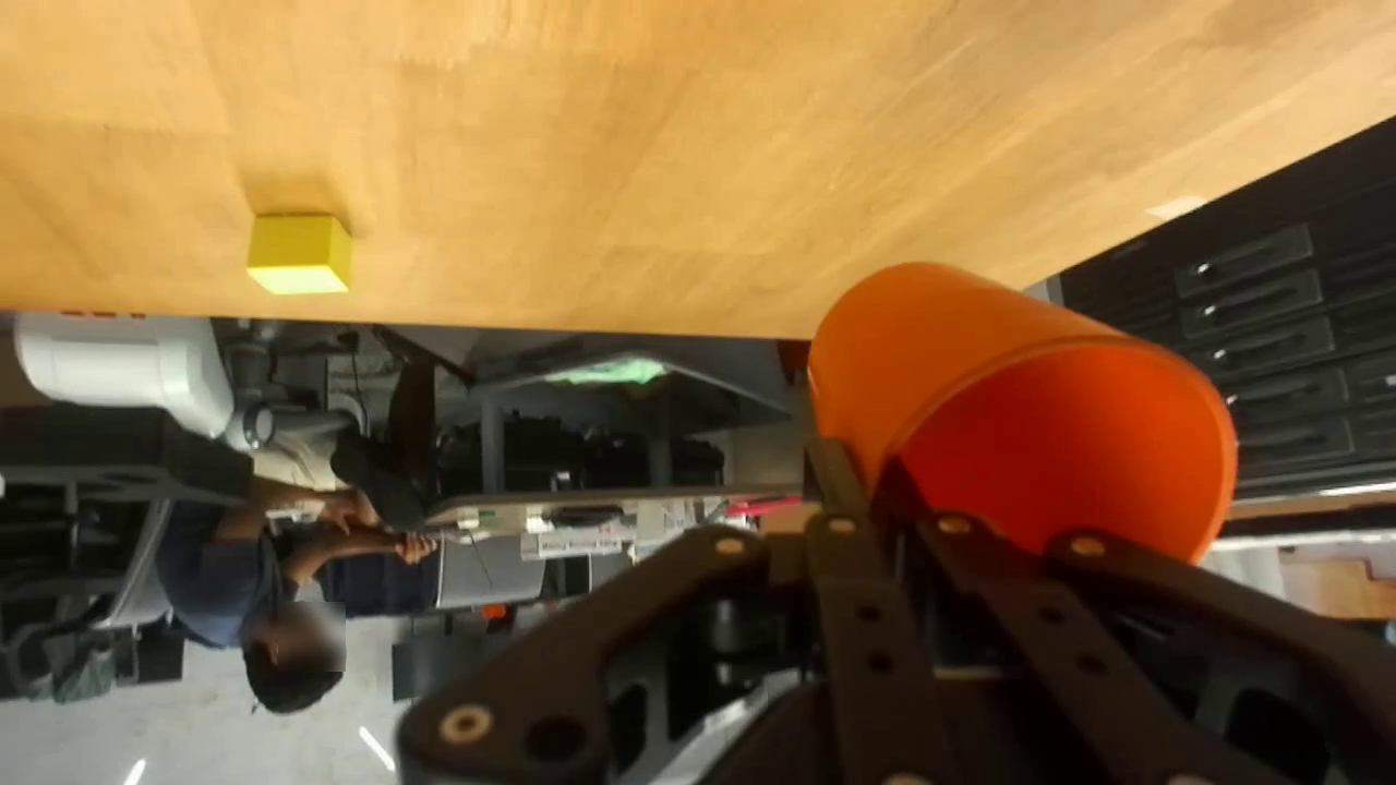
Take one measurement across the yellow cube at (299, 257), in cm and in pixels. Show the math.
True size ≈ 3.5 cm
Edges: (299, 215), (299, 294)
Size in the image = 294 - 215 = 79 px
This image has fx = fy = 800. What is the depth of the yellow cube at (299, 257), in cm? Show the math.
Distance from the camera = focal length · true size / size in the image = 800 · 3.5 / 79 = 35.4 cm
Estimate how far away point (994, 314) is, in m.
0.157
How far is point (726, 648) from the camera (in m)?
0.122
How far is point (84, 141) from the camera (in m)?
0.288
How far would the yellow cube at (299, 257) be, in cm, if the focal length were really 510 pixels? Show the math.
Distance from the camera = focal length · true size / size in the image = 510 · 3.5 / 79 = 22.6 cm
